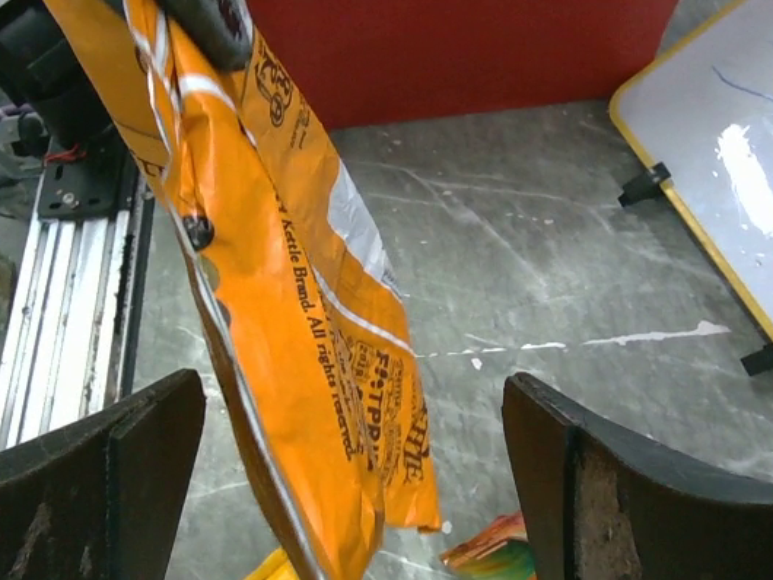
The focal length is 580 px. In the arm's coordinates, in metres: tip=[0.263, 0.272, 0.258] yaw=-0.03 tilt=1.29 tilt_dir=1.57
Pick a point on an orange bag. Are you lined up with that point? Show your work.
Orange bag: pixel (290, 273)
Where the gripper would land, going straight down: (362, 378)
Offset right in the image ~ -0.006 m
Offset up in the image ~ 0.003 m
Image right, in the arm's axes = (cos(yaw), sin(yaw)) = (cos(-0.03), sin(-0.03)) = (1.000, -0.030)
Image up, in the arm's axes = (-sin(yaw), cos(yaw)) = (0.030, 1.000)
Move = offset right * image right + offset up * image up = -0.006 * (1.000, -0.030) + 0.003 * (0.030, 1.000) = (-0.006, 0.003) m
Goal = tip + move = (0.263, 0.272) + (-0.006, 0.003) = (0.257, 0.275) m
Length of the move = sqrt((-0.006)**2 + 0.003**2) = 0.007 m
Lined up (within 0.02 m)? 0.007 < 0.02, so yes
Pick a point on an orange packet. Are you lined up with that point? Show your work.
Orange packet: pixel (495, 566)
Where the gripper would land, going straight down: (362, 378)
Offset right in the image ~ 0.051 m
Offset up in the image ~ -0.047 m
Image right, in the arm's axes = (cos(yaw), sin(yaw)) = (cos(-0.03), sin(-0.03)) = (1.000, -0.030)
Image up, in the arm's axes = (-sin(yaw), cos(yaw)) = (0.030, 1.000)
Move = offset right * image right + offset up * image up = 0.051 * (1.000, -0.030) + (-0.047) * (0.030, 1.000) = (0.050, -0.049) m
Goal = tip + move = (0.263, 0.272) + (0.050, -0.049) = (0.313, 0.223) m
Length of the move = sqrt(0.050**2 + (-0.049)**2) = 0.070 m
Lined up (within 0.02 m)? 0.070 >= 0.02, so no
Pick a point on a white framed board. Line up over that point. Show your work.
White framed board: pixel (731, 107)
Where the gripper would land, going straight down: (362, 378)
Offset right in the image ~ 0.233 m
Offset up in the image ~ 0.245 m
Image right, in the arm's axes = (cos(yaw), sin(yaw)) = (cos(-0.03), sin(-0.03)) = (1.000, -0.030)
Image up, in the arm's axes = (-sin(yaw), cos(yaw)) = (0.030, 1.000)
Move = offset right * image right + offset up * image up = 0.233 * (1.000, -0.030) + 0.245 * (0.030, 1.000) = (0.240, 0.238) m
Goal = tip + move = (0.263, 0.272) + (0.240, 0.238) = (0.503, 0.510) m
Length of the move = sqrt(0.240**2 + 0.238**2) = 0.338 m
Lined up to begin with (within 0.02 m)? 0.338 >= 0.02, so no
